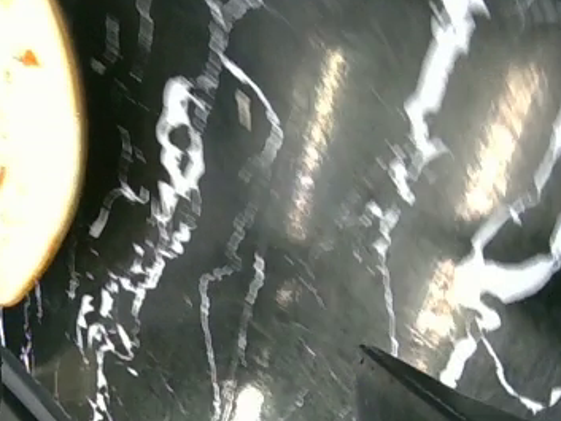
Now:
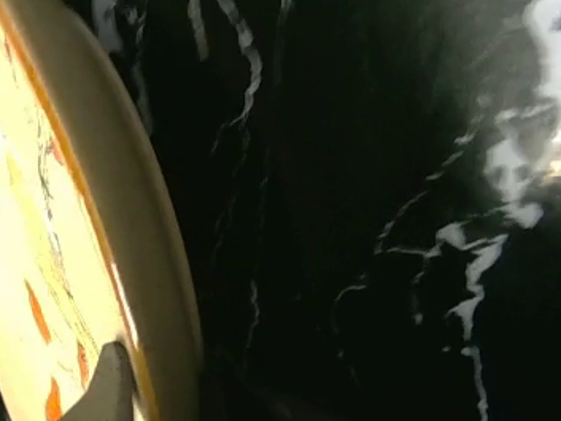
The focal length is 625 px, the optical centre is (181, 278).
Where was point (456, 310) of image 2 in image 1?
[377, 249]
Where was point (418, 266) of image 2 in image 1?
[359, 229]
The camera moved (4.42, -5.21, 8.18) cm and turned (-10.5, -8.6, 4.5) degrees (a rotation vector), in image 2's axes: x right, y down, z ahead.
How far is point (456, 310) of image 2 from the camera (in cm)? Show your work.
In image 1: (377, 249)
Lens distortion: small
With the camera's turn undone = (377, 249) rotated by (10.5, 8.6, -4.5) degrees = (486, 105)
Parallax in y = 105 - 310 = -205 px
Pixels from centre = 105 - 278 = -173 px
Depth = (focal length * move down - pixels from centre * move ahead) / parallax = (625 * (-5.21) - (-173) * 8.18) / (-205) = (-3256.25 - (-1415.14)) / (-205) = -1841.11 / (-205) = 9.0 cm
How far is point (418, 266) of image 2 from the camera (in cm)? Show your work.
In image 1: (359, 229)
Lens distortion: small
With the camera's turn undone = (359, 229) rotated by (10.5, 8.6, -4.5) degrees = (465, 85)
Parallax in y = 85 - 266 = -181 px
Pixels from centre = 85 - 278 = -193 px
Depth = (focal length * move down - pixels from centre * move ahead) / parallax = (625 * (-5.21) - (-193) * 8.18) / (-181) = (-3256.25 - (-1578.74)) / (-181) = -1677.51 / (-181) = 9.3 cm
